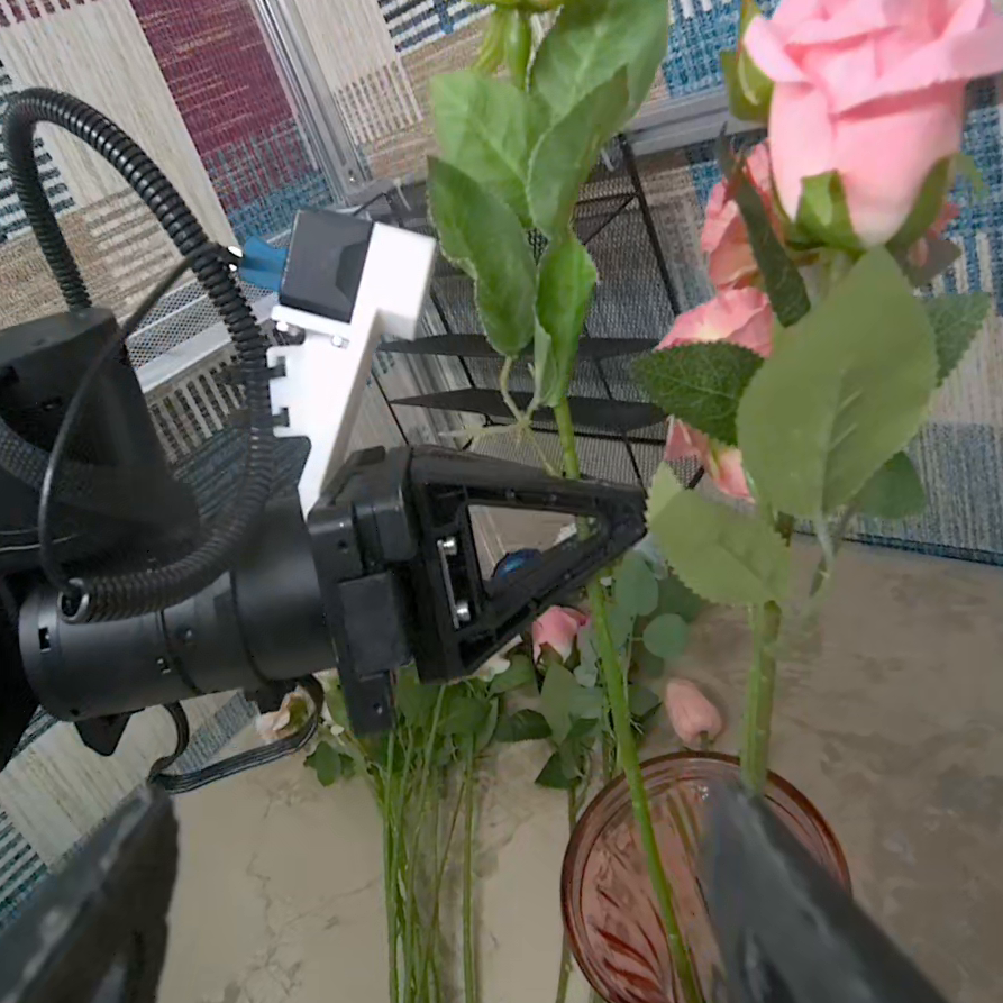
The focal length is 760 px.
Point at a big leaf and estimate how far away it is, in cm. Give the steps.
Location: (838, 394)
Edges: (751, 479), (921, 308)
Apparent size = sqrt((921 - 751)^2 + (479 - 308)^2) = 241 px
Actual size ≈ 6.4 cm
Distance = focal length * actual size / apparent size = 760 * 6.4 / 241 = 20.2 cm
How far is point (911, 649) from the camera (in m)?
0.57
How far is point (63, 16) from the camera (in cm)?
72.2
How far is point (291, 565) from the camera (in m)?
0.25
